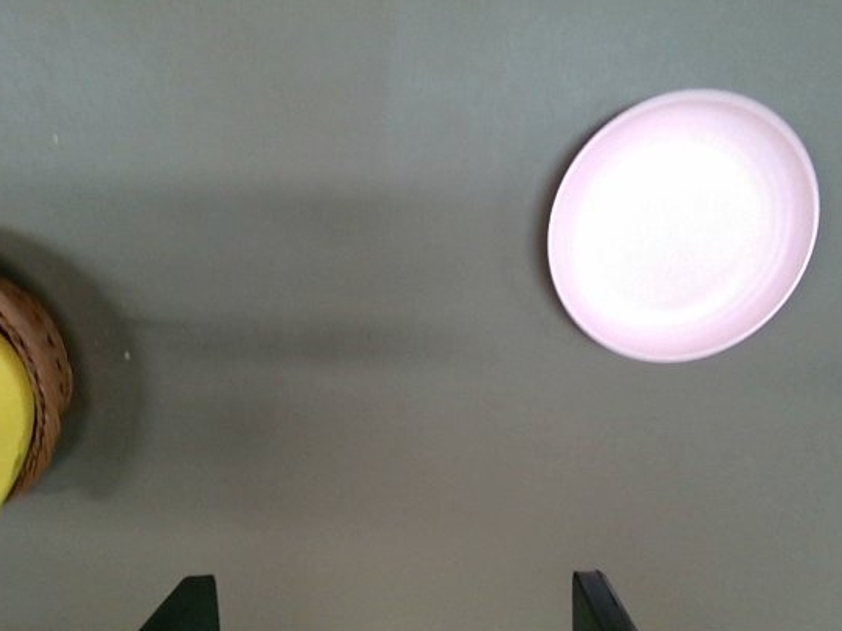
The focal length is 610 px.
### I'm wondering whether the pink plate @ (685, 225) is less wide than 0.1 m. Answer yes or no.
No

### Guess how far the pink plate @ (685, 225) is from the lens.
~0.460 m

